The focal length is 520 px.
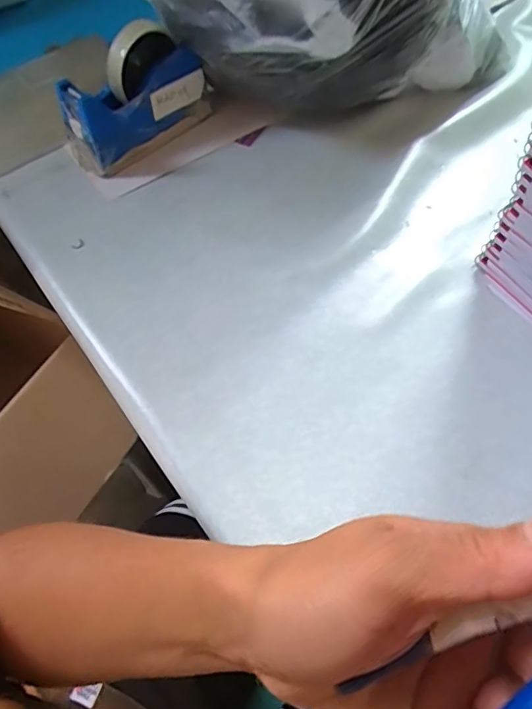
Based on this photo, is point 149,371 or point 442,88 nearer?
point 149,371

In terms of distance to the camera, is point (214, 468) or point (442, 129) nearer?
point (214, 468)

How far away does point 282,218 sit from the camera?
0.544 metres

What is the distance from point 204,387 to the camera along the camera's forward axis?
44.1cm

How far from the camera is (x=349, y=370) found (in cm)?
44.5

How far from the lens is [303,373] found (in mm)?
447

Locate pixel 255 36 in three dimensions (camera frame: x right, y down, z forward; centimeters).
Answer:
(-0.9, -28.5, 46.4)

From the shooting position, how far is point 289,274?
0.515 m

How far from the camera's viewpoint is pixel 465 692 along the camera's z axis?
0.166 m

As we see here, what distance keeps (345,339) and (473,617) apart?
329 mm

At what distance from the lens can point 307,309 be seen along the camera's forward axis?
0.489m

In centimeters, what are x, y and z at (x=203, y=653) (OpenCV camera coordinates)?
(-2.4, 11.3, 19.6)

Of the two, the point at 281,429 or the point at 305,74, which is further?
the point at 305,74

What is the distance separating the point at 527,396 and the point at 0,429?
522 mm

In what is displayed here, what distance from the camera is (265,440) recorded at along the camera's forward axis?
0.414 metres

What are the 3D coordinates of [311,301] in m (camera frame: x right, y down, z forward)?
(0.043, -0.051, 0.494)

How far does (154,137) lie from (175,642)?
53.1 cm

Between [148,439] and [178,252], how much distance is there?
0.615 ft

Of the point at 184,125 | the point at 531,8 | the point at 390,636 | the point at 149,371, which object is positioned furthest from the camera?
the point at 531,8

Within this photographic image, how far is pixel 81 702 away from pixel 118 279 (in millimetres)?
359

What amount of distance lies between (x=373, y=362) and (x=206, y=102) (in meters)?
0.373

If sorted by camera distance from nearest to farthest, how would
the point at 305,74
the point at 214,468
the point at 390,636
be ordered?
the point at 390,636, the point at 214,468, the point at 305,74

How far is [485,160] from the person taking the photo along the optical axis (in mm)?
543
